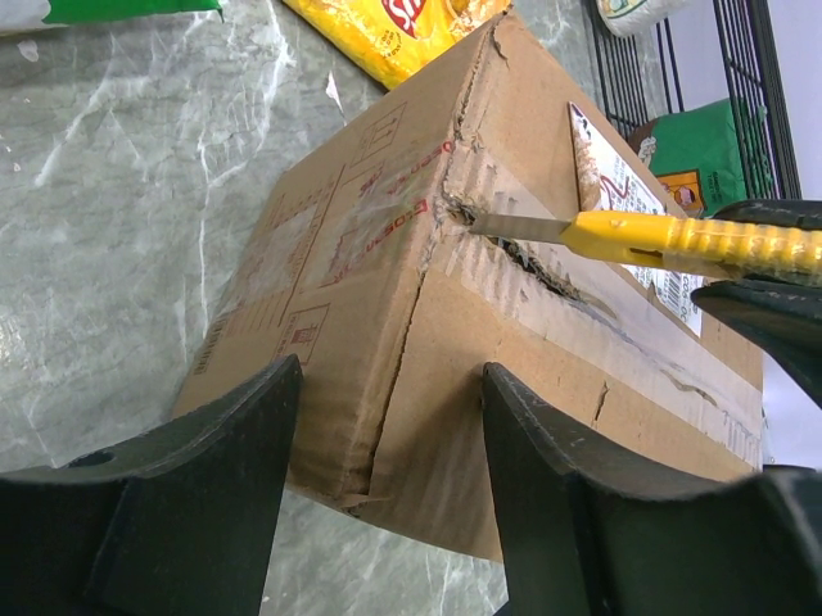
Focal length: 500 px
[request] In image terms, is the yellow knife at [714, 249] left of the end effector? (yes/no)
[reply] no
[request] Along the approach axis only, how far from the fingertips to the yellow chips bag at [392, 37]?
[reply] 298 mm
